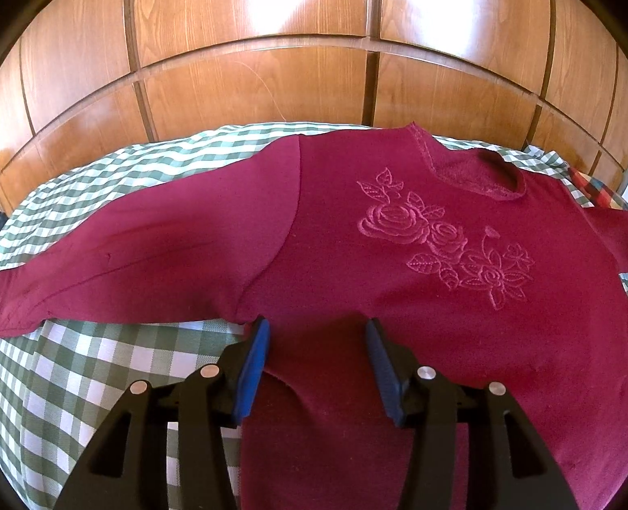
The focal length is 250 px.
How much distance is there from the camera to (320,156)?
0.621 feet

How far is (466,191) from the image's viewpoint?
0.18m

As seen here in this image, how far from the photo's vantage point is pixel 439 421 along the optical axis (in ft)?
0.16

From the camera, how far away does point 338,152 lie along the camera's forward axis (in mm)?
195

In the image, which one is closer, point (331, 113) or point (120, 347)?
point (120, 347)

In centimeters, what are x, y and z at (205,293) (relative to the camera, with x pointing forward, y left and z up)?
(11.8, 5.5, -1.9)

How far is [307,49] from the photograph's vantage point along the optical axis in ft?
0.92

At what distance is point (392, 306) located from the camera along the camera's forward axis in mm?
112

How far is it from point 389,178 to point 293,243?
96mm

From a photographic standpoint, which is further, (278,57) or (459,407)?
(278,57)

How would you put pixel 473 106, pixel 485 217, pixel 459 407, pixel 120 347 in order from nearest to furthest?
pixel 459 407 → pixel 120 347 → pixel 485 217 → pixel 473 106

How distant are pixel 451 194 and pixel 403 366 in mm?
155

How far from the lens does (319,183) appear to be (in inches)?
6.66

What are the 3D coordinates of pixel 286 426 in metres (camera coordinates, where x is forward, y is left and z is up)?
(0.083, 0.011, -0.068)

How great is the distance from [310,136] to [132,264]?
179 millimetres

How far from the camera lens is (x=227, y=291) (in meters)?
0.12

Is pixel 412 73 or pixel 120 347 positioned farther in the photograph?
pixel 412 73

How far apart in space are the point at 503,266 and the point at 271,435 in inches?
6.30

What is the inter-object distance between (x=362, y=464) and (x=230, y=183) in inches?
7.40

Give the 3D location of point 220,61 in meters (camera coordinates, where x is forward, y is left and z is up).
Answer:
(0.277, 0.141, 0.295)

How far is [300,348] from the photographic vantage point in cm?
10.3

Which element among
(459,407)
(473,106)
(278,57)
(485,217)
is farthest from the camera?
(473,106)

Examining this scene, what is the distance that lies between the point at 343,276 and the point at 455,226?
0.294ft
